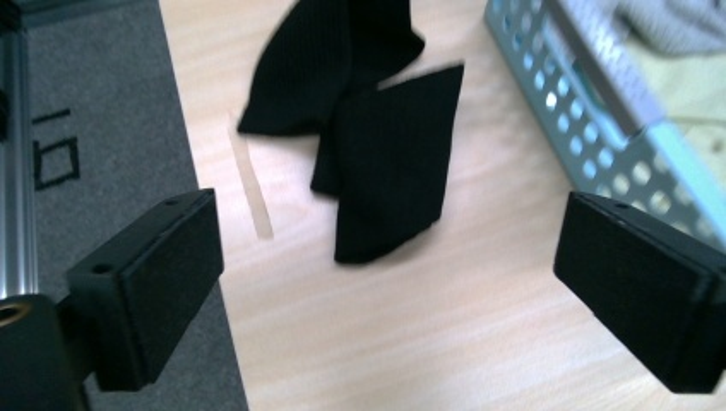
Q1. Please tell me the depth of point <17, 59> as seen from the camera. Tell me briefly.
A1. 104.2 centimetres or so.

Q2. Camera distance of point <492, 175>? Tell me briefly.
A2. Roughly 22.8 centimetres.

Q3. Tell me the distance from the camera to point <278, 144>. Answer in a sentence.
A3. It's 23.7 centimetres away.

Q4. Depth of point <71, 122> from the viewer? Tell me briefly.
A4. 98.2 centimetres or so.

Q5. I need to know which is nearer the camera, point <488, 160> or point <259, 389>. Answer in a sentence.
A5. Point <259, 389> is closest.

